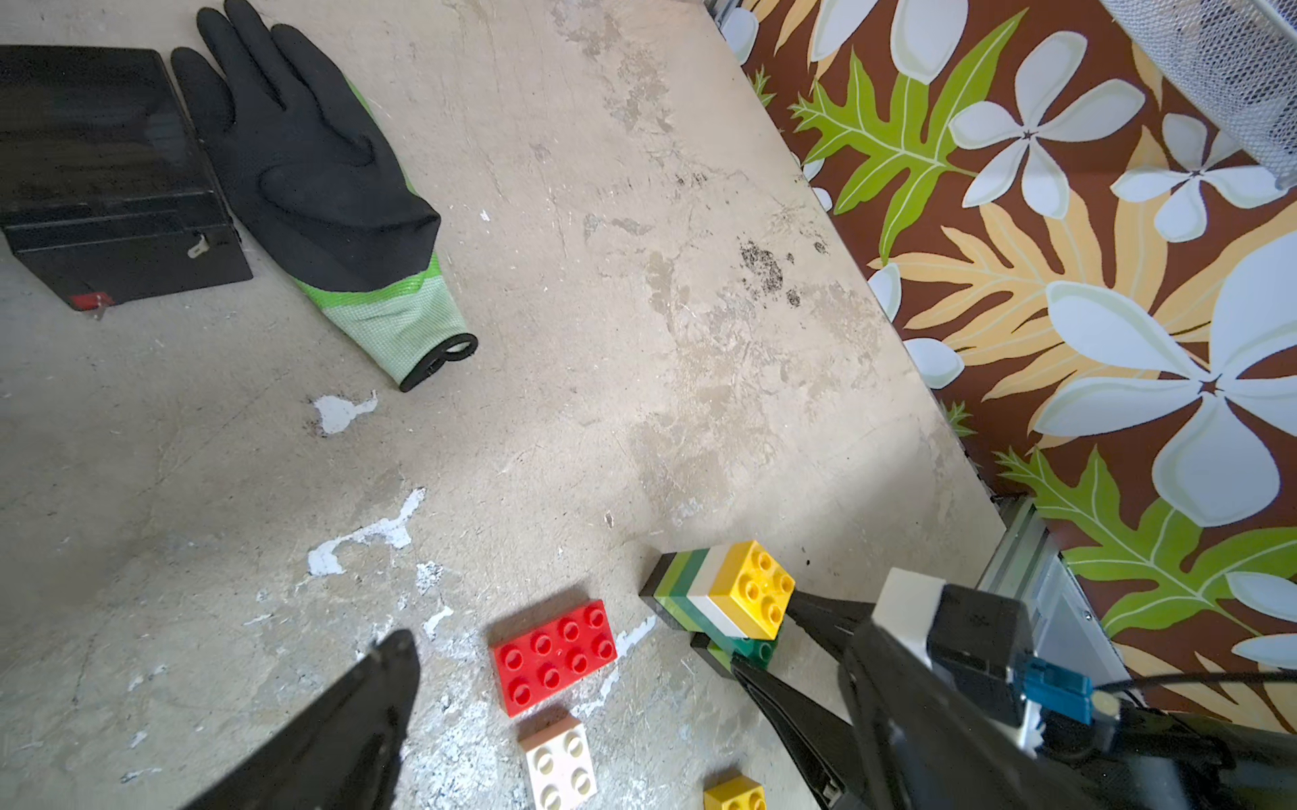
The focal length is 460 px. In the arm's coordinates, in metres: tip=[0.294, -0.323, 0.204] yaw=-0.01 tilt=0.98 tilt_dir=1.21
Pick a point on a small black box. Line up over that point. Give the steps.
Small black box: at (115, 221)
Spot straight below the gripper: (484, 631)
Error right in the picture ≈ -0.182 m
Error up in the picture ≈ 0.152 m
Picture right, in the arm's axes = (cos(yaw), sin(yaw)) = (cos(-0.01), sin(-0.01)) = (1.000, -0.010)
Picture up, in the arm's axes = (-sin(yaw), cos(yaw)) = (0.010, 1.000)
Move = error right · picture right + error up · picture up = -0.182 · (1.000, -0.010) + 0.152 · (0.010, 1.000) = (-0.180, 0.154) m
Goal = tip + move = (0.294, -0.323) + (-0.180, 0.154) = (0.114, -0.169) m
Length of the move = √((-0.180)² + 0.154²) = 0.237 m
Lined up already (within 0.02 m)? 0.237 ≥ 0.02, so no
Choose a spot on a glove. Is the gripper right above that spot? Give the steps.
Glove: at (326, 204)
Spot straight below the gripper: (484, 631)
Error right in the picture ≈ -0.122 m
Error up in the picture ≈ 0.214 m
Picture right, in the arm's axes = (cos(yaw), sin(yaw)) = (cos(-0.01), sin(-0.01)) = (1.000, -0.010)
Picture up, in the arm's axes = (-sin(yaw), cos(yaw)) = (0.010, 1.000)
Move = error right · picture right + error up · picture up = -0.122 · (1.000, -0.010) + 0.214 · (0.010, 1.000) = (-0.120, 0.215) m
Goal = tip + move = (0.294, -0.323) + (-0.120, 0.215) = (0.174, -0.108) m
Length of the move = √((-0.120)² + 0.215²) = 0.246 m
Lined up (within 0.02 m)? 0.246 ≥ 0.02, so no
